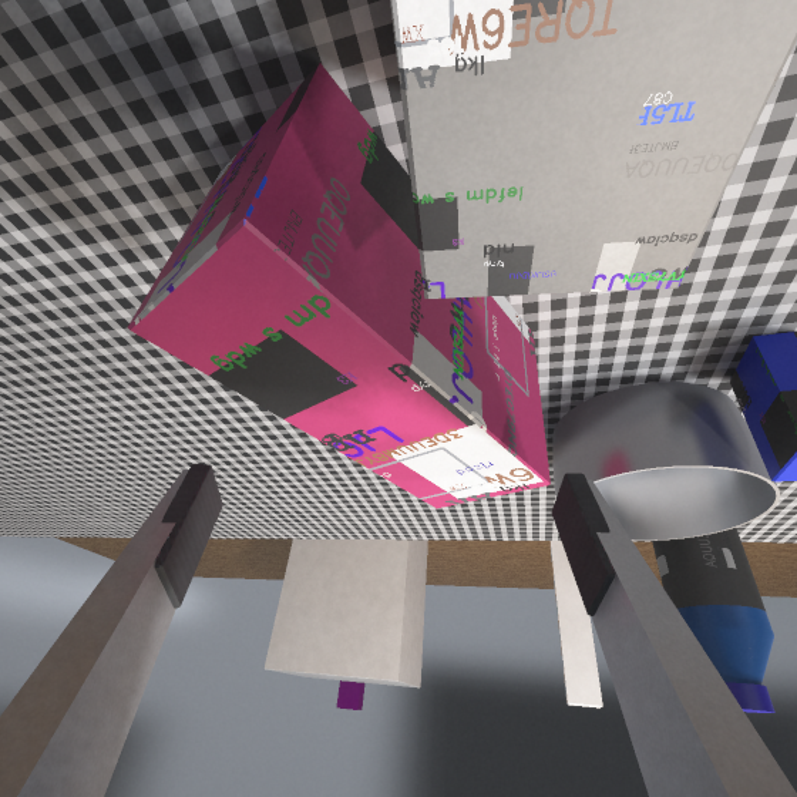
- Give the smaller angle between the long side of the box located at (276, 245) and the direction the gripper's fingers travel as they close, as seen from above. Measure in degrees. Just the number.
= 49
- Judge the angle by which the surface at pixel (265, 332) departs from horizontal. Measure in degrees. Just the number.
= 0
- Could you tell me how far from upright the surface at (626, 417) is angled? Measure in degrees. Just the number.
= 4
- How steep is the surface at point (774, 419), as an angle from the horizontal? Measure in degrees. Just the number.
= 90
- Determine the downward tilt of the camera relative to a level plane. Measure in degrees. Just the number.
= 35
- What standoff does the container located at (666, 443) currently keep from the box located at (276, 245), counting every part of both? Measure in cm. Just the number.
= 6.3
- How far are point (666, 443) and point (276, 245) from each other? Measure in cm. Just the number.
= 19.9
